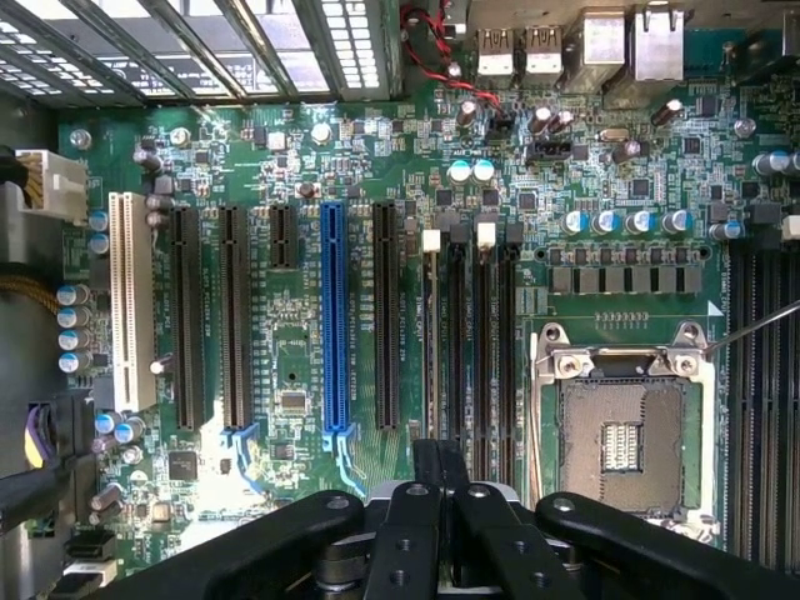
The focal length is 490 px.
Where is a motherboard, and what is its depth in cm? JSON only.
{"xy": [343, 284], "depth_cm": 19.6}
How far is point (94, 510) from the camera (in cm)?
19.8
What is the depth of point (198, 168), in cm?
20.2
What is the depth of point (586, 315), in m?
0.199
